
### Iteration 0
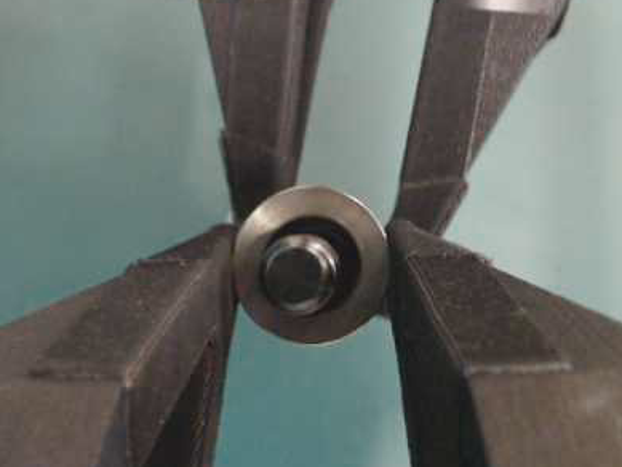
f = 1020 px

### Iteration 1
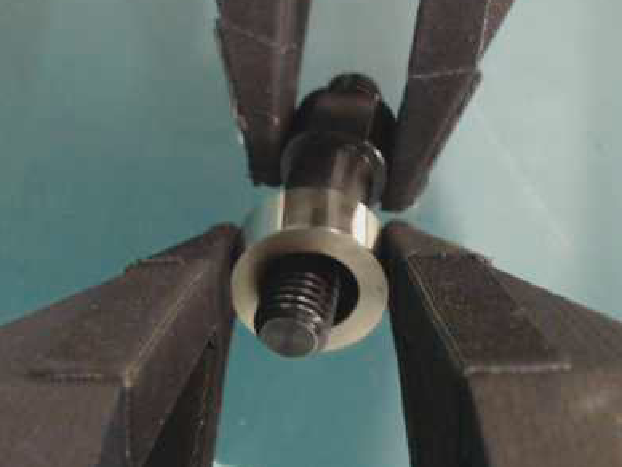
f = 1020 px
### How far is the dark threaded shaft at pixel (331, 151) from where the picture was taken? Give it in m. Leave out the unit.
0.136

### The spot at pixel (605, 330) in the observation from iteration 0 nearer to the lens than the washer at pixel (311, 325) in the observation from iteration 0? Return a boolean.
true

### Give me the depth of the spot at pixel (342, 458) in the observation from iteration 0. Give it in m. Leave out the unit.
0.226

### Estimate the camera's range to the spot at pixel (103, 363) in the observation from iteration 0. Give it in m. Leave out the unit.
0.088

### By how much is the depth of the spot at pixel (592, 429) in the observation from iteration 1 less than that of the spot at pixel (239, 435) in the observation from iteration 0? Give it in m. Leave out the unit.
0.148

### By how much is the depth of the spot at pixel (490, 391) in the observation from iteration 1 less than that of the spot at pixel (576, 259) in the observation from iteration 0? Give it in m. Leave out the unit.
0.183

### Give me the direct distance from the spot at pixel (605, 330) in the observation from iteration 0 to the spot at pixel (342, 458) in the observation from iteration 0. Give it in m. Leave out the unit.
0.138

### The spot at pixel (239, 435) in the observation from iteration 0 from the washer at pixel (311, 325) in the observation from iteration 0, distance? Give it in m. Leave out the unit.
0.078

